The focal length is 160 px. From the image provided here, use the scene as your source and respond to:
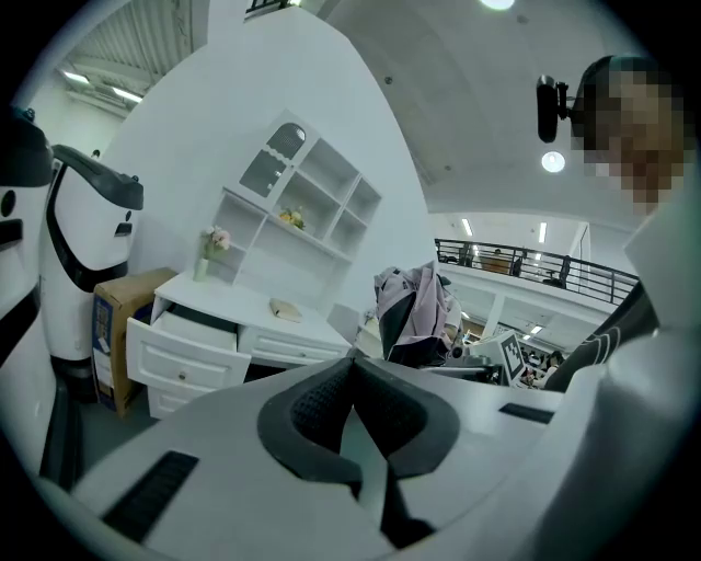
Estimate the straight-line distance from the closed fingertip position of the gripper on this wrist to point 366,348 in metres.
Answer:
1.814

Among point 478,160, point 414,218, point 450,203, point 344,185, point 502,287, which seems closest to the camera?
point 344,185

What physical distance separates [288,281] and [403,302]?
50.72 inches

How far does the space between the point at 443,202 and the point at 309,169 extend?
454.9 cm

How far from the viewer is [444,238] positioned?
541.1 cm

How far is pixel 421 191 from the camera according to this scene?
2.117 m

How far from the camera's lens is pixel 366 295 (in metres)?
1.856

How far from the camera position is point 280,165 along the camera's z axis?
86.4cm

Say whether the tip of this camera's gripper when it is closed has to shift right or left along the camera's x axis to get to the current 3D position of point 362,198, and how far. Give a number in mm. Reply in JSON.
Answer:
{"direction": "right", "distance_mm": 81}

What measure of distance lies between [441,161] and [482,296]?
382.6 centimetres

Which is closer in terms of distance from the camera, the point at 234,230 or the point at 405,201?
the point at 234,230

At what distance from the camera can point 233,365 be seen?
1.418ft

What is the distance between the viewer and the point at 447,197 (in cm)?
419.1

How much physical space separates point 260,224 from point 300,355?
2.690 ft

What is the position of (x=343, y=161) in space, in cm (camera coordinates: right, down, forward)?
(-7.4, -92.8, 113.3)

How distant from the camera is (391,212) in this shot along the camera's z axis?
5.929ft

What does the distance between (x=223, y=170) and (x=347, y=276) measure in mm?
1138

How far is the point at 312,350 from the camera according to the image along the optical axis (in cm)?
86.9

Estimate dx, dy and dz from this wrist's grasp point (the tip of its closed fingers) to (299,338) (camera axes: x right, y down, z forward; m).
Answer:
(-0.283, 0.250, 0.696)

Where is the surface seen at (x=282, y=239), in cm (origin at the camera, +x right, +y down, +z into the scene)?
(-55.8, -31.8, 122.4)

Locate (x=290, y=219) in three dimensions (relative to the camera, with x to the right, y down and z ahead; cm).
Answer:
(-40.3, -39.1, 100.2)

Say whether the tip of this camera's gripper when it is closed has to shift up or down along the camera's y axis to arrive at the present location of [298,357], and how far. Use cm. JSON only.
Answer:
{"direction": "down", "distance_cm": 37.1}

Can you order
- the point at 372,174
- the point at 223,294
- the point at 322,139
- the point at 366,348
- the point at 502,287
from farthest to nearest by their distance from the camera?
the point at 502,287 > the point at 366,348 > the point at 372,174 > the point at 322,139 > the point at 223,294

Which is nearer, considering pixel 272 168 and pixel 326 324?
pixel 272 168

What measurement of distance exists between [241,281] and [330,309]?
73.2 cm

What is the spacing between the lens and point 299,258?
4.417ft

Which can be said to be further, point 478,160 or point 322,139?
point 478,160
